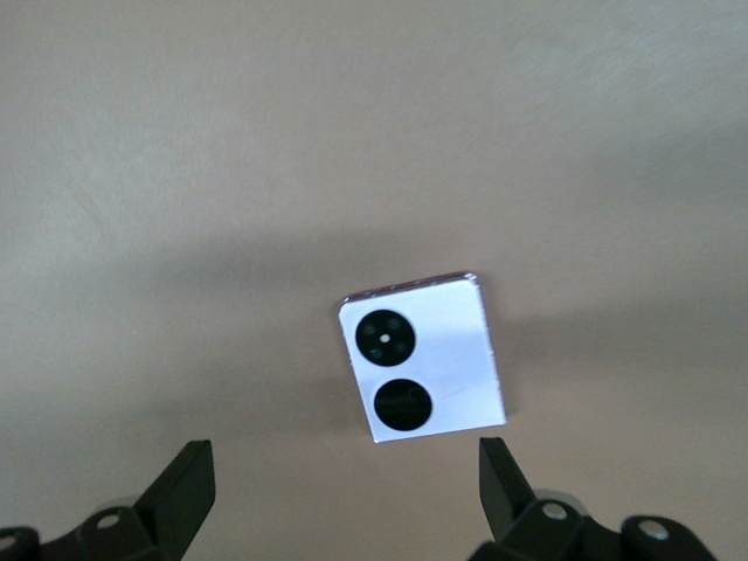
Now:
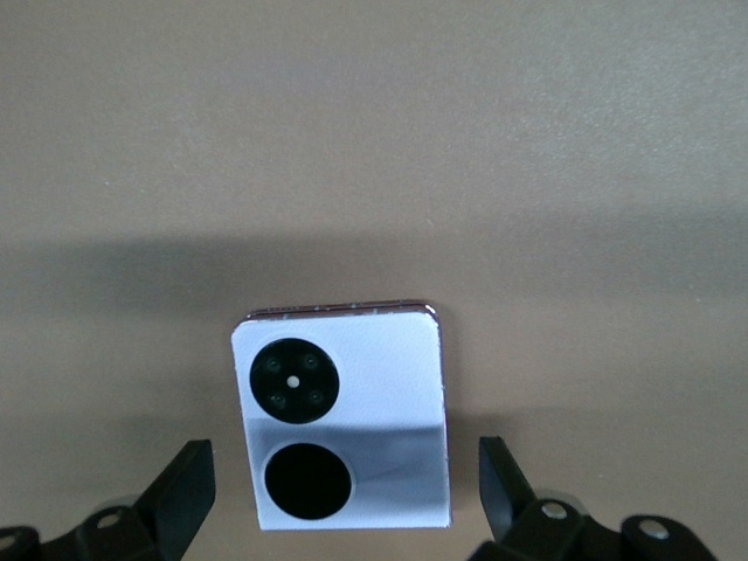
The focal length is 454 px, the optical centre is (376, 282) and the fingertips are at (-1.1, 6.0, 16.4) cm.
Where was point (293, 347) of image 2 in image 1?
[382, 315]
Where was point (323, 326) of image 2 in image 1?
[399, 299]
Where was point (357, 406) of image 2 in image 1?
[429, 349]
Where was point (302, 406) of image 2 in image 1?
[393, 354]
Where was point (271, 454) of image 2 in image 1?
[376, 389]
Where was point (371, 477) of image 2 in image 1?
[445, 396]
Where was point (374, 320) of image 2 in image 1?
[433, 290]
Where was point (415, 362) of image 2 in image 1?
[465, 314]
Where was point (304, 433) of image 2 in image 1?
[396, 371]
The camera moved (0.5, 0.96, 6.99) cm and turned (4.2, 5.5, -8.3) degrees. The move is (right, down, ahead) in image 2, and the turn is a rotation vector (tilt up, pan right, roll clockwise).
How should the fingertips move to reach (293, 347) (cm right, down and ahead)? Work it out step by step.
Match in image 1: (382, 315)
Lens distortion: small
Without the rotation = (382, 315) rotated by (-4.2, -5.5, 8.3) degrees = (331, 346)
Disparity in x = 331 - 293 = 38 px
Pixels from centre = 331 - 376 = -45 px
Depth = (focal length * move right - pixels from centre * move ahead) / disparity = (454 * 0.5 - (-45) * 6.99) / 38 = (227 - (-314.55)) / 38 = 541.55 / 38 = 14.3 cm
Right of the camera = (x - centre x) * depth / focal length = (293 - 376) * 14.3 / 454 = -2.6 cm
Down from the camera = (y - centre y) * depth / focal length = (347 - 282) * 14.3 / 454 = 2.0 cm
From the fingertips = (right, down, depth) - fingertips = (-2.6, 2.0, 14.3) - (-1.1, 6.0, 16.4) = (-1.5, -4.0, -2.1) cm
Between the fingers? no
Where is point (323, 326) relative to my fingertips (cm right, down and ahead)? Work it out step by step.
Match in image 1: (399, 299)
Lens distortion: small
Without the rotation = (399, 299) rotated by (-4.2, -5.5, 8.3) degrees = (350, 332)
Disparity in x = 350 - 323 = 27 px
Pixels from centre = 350 - 376 = -26 px
Depth = (focal length * move right - pixels from centre * move ahead) / disparity = (454 * 0.5 - (-26) * 6.99) / 27 = (227 - (-181.74)) / 27 = 408.74 / 27 = 15.1 cm
Right of the camera = (x - centre x) * depth / focal length = (323 - 376) * 15.1 / 454 = -1.8 cm
Down from the camera = (y - centre y) * depth / focal length = (326 - 282) * 15.1 / 454 = 1.5 cm
From the fingertips = (right, down, depth) - fingertips = (-1.8, 1.5, 15.1) - (-1.1, 6.0, 16.4) = (-0.7, -4.5, -1.3) cm
Between the fingers? no
